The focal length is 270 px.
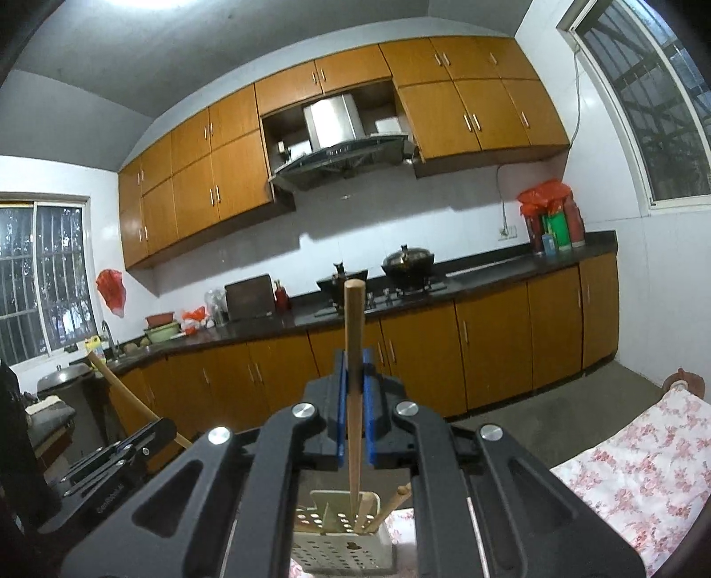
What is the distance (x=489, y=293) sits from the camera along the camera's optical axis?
49.15 inches

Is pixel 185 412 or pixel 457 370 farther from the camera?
pixel 185 412

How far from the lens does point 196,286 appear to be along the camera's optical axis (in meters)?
2.12

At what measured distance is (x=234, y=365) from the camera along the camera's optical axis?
4.912 ft

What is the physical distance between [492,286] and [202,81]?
256.6 centimetres

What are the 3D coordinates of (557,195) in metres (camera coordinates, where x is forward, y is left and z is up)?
(1.405, -1.392, 0.644)

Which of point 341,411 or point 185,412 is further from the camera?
point 185,412

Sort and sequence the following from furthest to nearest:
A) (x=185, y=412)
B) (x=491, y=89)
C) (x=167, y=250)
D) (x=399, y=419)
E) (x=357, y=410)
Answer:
(x=167, y=250) > (x=185, y=412) > (x=491, y=89) > (x=357, y=410) > (x=399, y=419)

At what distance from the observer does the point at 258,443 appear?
6.2 cm

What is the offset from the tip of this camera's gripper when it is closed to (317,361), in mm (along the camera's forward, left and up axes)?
(1283, 191, -342)

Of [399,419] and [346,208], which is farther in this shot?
[346,208]

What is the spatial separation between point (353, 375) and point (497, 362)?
1.46 m

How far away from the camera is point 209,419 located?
1.61 metres

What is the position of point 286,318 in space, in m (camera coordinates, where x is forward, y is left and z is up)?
(1.644, 0.415, -0.176)

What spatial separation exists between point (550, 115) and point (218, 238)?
8.897ft

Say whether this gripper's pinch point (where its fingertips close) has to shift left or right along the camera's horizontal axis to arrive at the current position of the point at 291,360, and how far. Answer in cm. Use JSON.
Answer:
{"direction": "left", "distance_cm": 34.3}

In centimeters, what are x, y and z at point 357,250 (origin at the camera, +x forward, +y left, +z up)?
(188.7, -2.6, 27.7)

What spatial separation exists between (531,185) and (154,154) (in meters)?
3.05

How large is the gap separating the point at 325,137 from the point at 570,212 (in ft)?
5.67

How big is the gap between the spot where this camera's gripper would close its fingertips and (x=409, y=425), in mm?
59

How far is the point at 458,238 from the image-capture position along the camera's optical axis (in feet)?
5.84

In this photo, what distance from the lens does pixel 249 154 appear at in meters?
1.53

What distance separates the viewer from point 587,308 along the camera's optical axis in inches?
45.47

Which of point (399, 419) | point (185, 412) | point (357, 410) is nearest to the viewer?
point (399, 419)

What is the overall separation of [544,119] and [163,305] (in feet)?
11.62

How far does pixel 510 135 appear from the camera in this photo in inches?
50.96

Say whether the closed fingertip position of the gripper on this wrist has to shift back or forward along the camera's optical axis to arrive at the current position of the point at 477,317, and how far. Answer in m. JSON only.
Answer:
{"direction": "forward", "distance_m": 1.142}
